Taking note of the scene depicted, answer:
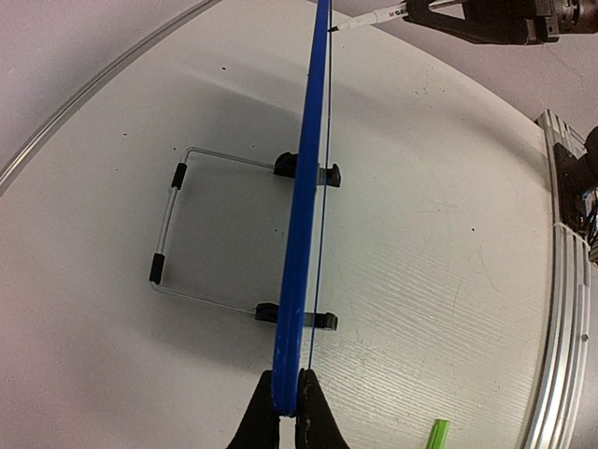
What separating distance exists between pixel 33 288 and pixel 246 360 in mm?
235

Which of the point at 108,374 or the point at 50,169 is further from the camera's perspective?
the point at 50,169

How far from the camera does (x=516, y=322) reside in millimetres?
314

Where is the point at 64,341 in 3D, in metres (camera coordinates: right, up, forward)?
(-0.218, -0.118, 0.237)

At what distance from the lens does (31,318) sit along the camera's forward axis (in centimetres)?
23.8

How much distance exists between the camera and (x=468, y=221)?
14.47 inches

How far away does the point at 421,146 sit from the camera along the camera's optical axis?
41.2cm

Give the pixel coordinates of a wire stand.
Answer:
(168, 224)

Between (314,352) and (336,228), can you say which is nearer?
(314,352)

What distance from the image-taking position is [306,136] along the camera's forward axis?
0.310ft

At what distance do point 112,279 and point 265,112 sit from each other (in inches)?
10.59

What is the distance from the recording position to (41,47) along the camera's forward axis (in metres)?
0.286

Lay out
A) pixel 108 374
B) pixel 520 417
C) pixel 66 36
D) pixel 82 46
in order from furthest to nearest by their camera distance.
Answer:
pixel 82 46
pixel 66 36
pixel 520 417
pixel 108 374

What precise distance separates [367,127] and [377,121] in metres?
0.023

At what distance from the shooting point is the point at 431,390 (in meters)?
0.269

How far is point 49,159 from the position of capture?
1.045ft

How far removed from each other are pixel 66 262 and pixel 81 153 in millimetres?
140

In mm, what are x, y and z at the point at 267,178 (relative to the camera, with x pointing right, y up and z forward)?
(-26, 45, 349)
